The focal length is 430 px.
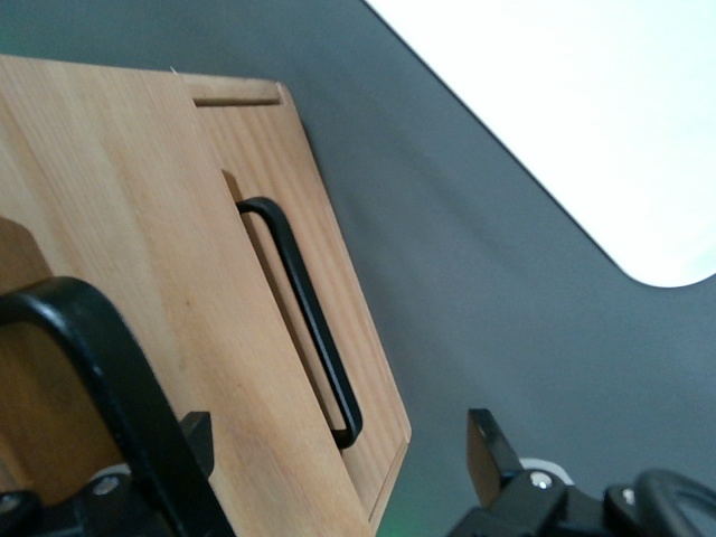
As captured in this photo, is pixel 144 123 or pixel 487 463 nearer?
pixel 487 463

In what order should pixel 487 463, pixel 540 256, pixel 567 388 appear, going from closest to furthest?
pixel 487 463 < pixel 540 256 < pixel 567 388

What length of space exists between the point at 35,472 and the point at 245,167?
19.7cm

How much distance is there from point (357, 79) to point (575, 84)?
151mm

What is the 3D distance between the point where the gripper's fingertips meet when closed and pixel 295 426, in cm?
6.2

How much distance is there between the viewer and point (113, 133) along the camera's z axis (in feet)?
0.526

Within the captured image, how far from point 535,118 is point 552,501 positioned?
261 millimetres

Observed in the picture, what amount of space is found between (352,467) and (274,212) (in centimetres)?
19.7

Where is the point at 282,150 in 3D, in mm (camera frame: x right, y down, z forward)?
(-59, -87, 315)

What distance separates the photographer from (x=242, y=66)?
35.4 centimetres

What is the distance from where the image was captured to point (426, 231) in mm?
346

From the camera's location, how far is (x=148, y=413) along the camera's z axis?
0.321 ft

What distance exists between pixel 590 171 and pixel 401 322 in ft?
0.625

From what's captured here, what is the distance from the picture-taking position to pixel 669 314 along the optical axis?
30.1cm

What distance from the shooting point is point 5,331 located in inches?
4.55

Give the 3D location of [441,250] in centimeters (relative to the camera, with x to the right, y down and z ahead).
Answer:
(6.3, -1.5, 34.6)

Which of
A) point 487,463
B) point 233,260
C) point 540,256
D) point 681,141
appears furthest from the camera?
point 540,256

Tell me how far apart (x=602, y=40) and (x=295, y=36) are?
0.698 ft

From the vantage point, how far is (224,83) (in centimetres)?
27.4

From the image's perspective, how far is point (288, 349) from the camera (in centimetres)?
21.7

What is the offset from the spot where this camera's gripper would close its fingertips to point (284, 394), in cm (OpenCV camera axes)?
(-2.8, 0.7, 5.1)

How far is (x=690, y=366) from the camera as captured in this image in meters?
0.308

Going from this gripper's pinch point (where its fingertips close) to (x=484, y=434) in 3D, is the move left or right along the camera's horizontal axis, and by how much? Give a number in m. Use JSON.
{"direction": "right", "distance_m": 0.043}

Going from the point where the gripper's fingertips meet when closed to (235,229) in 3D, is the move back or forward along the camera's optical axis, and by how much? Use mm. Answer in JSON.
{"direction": "forward", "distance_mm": 51}

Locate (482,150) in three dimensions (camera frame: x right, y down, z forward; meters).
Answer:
(0.086, -0.085, 0.309)

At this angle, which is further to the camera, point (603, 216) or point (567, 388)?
point (567, 388)

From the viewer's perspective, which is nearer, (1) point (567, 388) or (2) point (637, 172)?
(2) point (637, 172)
